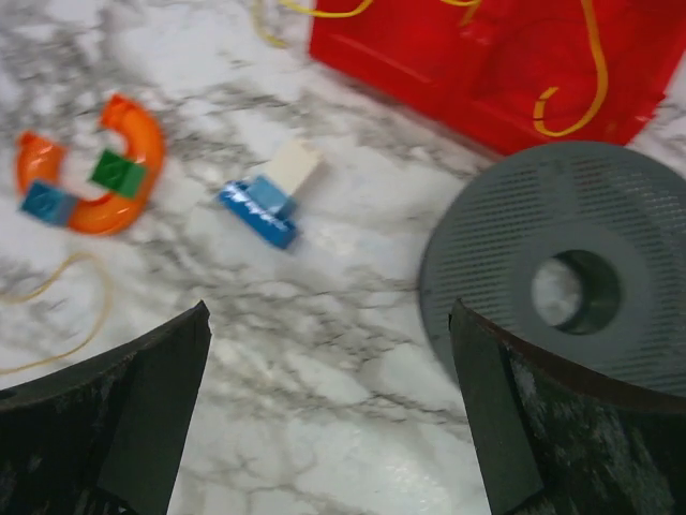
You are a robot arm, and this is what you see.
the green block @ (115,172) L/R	left
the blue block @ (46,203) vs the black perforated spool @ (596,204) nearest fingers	black perforated spool
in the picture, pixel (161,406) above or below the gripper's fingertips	below
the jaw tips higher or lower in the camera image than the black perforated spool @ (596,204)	lower
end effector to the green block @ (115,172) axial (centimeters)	20
